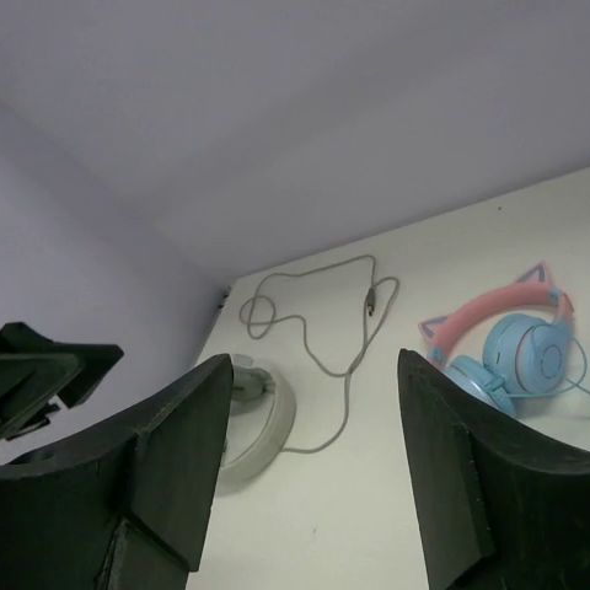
### Is the headphones seen at (508, 350) less than 82 centimeters from the gripper's fingertips?
(A) Yes (B) No
A

